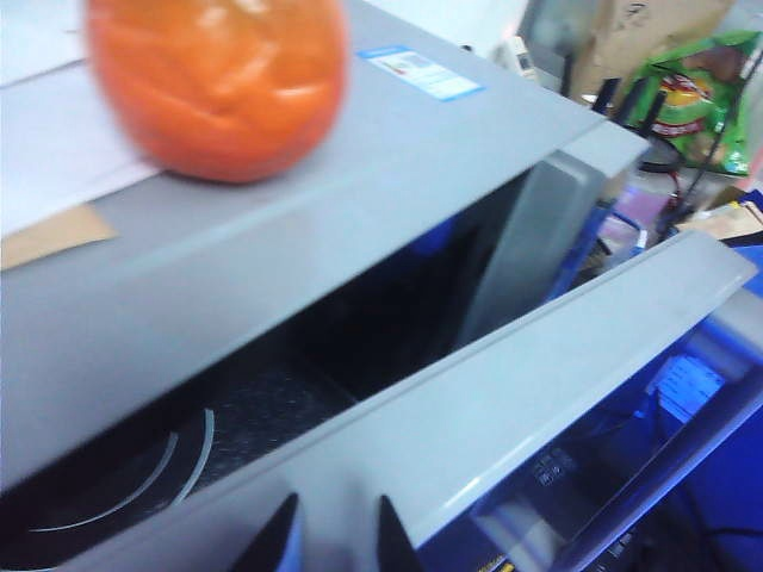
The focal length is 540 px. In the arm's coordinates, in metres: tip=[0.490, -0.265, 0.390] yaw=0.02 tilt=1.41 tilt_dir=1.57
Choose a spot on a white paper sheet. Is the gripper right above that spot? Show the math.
White paper sheet: at (67, 155)
Spot straight below the gripper: (331, 539)
Offset right in the picture: about -0.094 m
Offset up in the picture: about 0.105 m
Picture right, in the arm's axes = (cos(yaw), sin(yaw)) = (cos(0.02), sin(0.02)) = (1.000, 0.020)
Picture up, in the arm's axes = (-sin(yaw), cos(yaw)) = (-0.020, 1.000)
Move = offset right * picture right + offset up * picture up = -0.094 * (1.000, 0.020) + 0.105 * (-0.020, 1.000) = (-0.096, 0.103) m
Target = tip + move = (0.490, -0.265) + (-0.096, 0.103) = (0.394, -0.162) m
Distance to move = sqrt((-0.096)^2 + 0.103^2) = 0.141 m
Lined up (within 0.02 m)? 0.141 >= 0.02, so no
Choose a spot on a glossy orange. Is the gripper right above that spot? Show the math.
Glossy orange: at (227, 88)
Spot straight below the gripper: (331, 539)
Offset right in the picture: about -0.041 m
Offset up in the picture: about 0.089 m
Picture right, in the arm's axes = (cos(yaw), sin(yaw)) = (cos(0.02), sin(0.02)) = (1.000, 0.020)
Picture up, in the arm's axes = (-sin(yaw), cos(yaw)) = (-0.020, 1.000)
Move = offset right * picture right + offset up * picture up = -0.041 * (1.000, 0.020) + 0.089 * (-0.020, 1.000) = (-0.043, 0.088) m
Target = tip + move = (0.490, -0.265) + (-0.043, 0.088) = (0.447, -0.177) m
Distance to move = sqrt((-0.043)^2 + 0.088^2) = 0.098 m
Lined up (within 0.02 m)? 0.098 >= 0.02, so no
